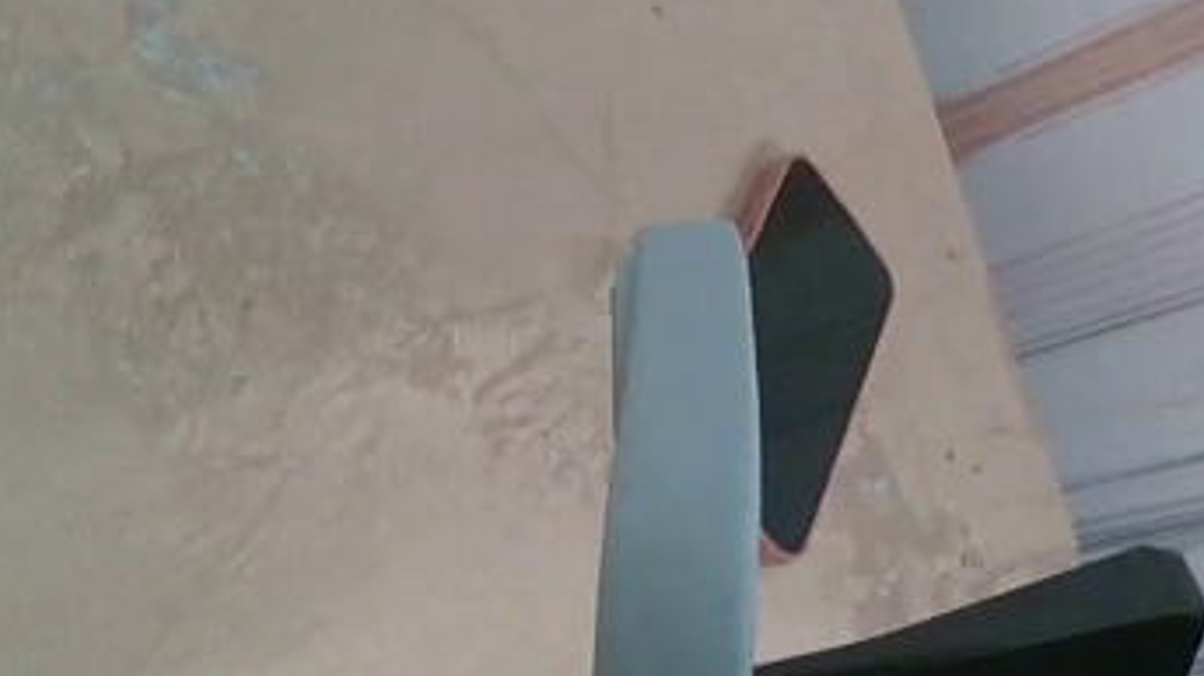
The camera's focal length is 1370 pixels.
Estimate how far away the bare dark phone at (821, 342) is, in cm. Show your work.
Real size: about 11.8 cm
Opposite edges: (808, 161), (832, 475)
Apparent size = sqrt((832 - 808)^2 + (475 - 161)^2) = 315 px
Distance = focal length * real size / apparent size = 1370 * 11.8 / 315 = 51.3 cm
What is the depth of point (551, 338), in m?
0.394
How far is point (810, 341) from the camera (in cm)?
47.9
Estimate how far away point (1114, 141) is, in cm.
64.8
